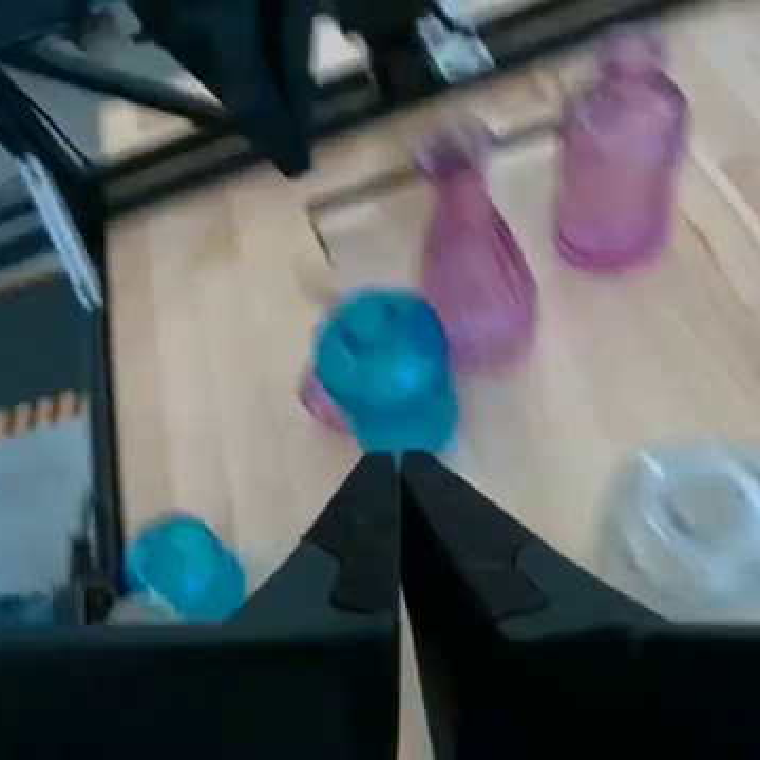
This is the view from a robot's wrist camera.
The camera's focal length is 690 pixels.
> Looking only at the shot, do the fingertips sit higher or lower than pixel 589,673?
higher
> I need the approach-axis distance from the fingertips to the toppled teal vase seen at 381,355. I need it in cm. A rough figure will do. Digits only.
21
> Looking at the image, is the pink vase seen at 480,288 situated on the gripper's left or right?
right
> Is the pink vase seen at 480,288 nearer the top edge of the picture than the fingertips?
yes
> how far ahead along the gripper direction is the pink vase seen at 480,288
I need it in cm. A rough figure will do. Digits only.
28
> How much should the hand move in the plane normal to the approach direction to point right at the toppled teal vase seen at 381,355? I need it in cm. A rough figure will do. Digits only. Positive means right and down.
2, 5
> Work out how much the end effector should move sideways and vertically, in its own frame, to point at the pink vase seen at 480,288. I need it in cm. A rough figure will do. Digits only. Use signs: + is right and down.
8, 3
